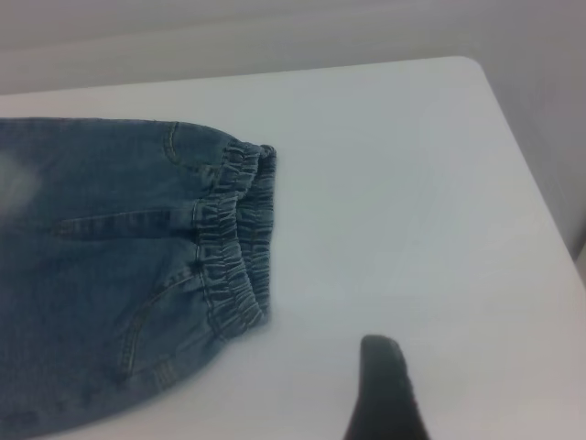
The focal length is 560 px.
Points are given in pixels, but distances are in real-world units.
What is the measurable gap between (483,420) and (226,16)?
1.818ft

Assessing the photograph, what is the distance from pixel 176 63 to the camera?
766 mm

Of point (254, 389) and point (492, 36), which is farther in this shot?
point (492, 36)

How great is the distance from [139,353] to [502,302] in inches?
12.42

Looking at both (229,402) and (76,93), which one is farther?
(76,93)

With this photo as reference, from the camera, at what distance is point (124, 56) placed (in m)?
0.754

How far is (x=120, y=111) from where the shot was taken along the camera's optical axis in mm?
697

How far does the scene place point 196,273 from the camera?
0.522 meters

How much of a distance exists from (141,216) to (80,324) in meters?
0.128

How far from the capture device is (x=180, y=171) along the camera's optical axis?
2.043 ft

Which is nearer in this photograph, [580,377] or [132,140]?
[580,377]

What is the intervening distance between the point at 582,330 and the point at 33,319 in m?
0.474

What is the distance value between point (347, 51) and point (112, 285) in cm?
45.0

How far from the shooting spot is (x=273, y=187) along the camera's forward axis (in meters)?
0.600

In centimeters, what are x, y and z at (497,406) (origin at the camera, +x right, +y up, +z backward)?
(16.1, -13.9, -43.1)

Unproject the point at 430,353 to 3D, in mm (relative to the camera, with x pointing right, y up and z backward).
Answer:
(118, -106, -463)

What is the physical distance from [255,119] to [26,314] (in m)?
0.332

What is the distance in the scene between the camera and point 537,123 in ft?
2.591

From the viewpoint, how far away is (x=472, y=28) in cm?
73.3

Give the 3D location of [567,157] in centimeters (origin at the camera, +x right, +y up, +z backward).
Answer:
(40.6, 9.9, -81.9)

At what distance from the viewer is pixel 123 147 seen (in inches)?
25.86
